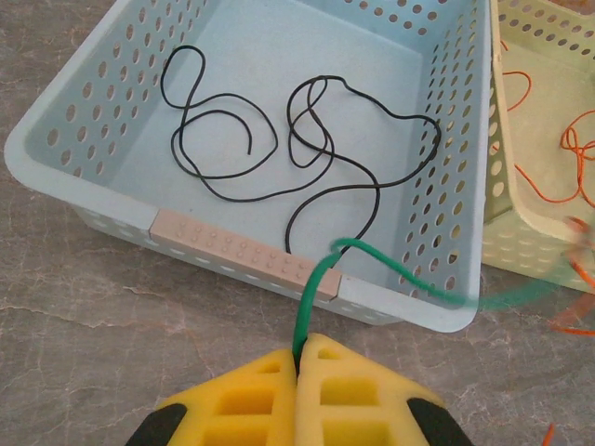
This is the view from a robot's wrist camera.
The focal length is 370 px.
Q: For this photo, is the point at (15, 379) or the blue basket located at (437, 311) closer to the camera?
A: the blue basket located at (437, 311)
Q: The tan handle strip located at (244, 256) is how far from the camera? Round it.
A: 15 centimetres
Q: what depth is the point at (85, 37) at
Round it.
A: 27 centimetres
Q: From this vantage point, how far off is the point at (117, 36)? Round it.
A: 18 centimetres
Q: Quick check: how far is the blue basket located at (437, 311) from the tan handle strip located at (244, 256)? Round it.
A: 9 centimetres
